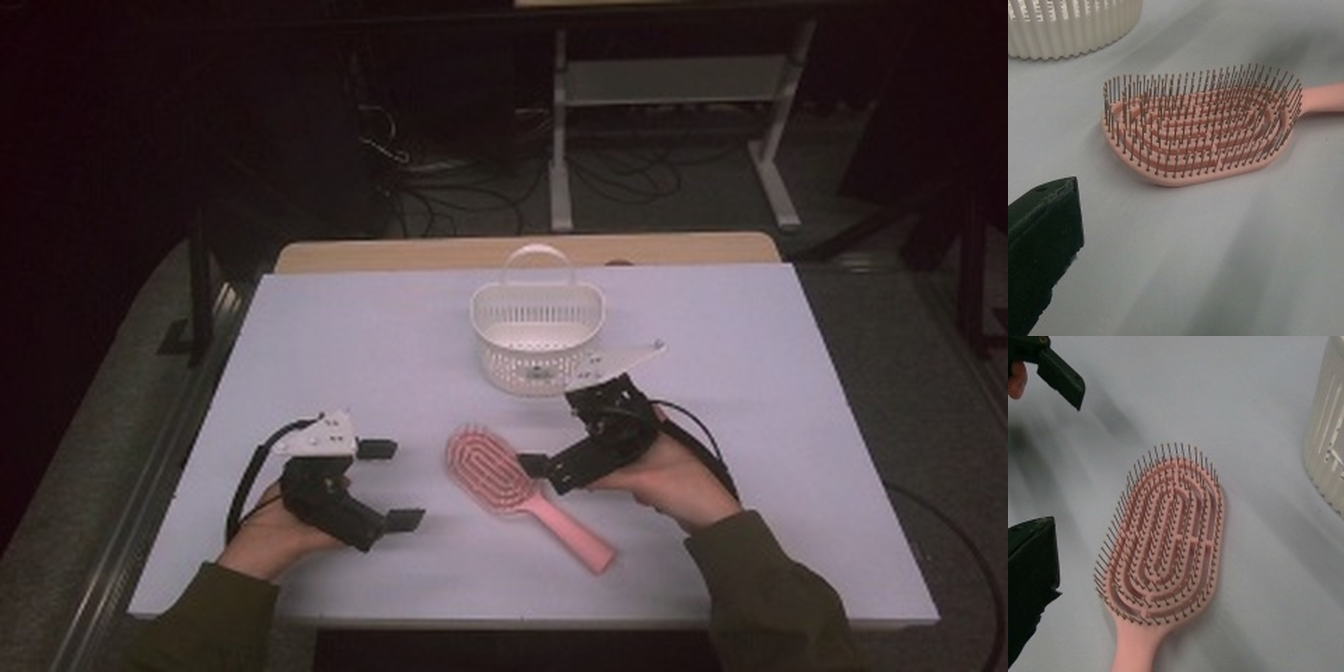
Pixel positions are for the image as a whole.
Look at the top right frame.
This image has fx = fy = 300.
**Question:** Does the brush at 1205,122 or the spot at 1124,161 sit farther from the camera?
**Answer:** brush at 1205,122

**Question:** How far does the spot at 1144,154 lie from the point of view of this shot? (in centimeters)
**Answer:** 17

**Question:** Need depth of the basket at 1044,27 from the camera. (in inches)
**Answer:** 8

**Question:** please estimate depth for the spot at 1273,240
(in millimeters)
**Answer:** 160

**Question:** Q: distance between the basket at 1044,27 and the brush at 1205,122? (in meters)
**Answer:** 0.12

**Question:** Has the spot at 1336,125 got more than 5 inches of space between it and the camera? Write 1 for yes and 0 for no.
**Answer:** 1

